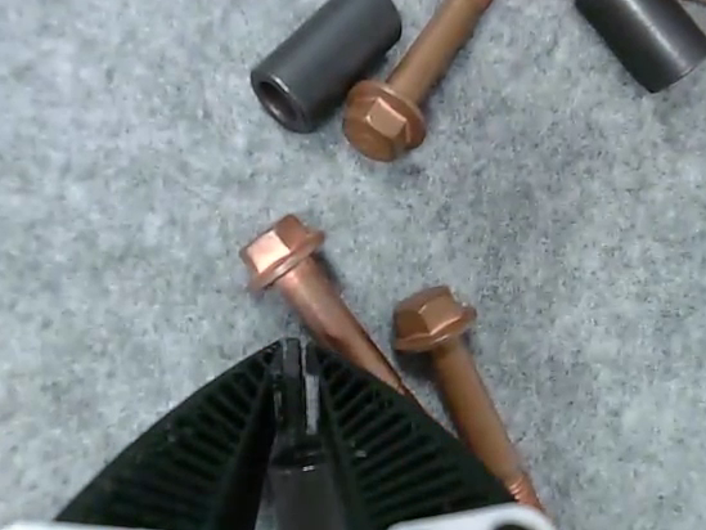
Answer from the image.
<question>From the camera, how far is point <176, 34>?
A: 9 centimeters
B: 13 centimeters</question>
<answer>B</answer>
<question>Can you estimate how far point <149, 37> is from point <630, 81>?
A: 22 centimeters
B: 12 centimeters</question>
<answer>B</answer>
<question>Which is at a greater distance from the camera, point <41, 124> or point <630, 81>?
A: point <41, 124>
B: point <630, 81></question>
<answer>B</answer>
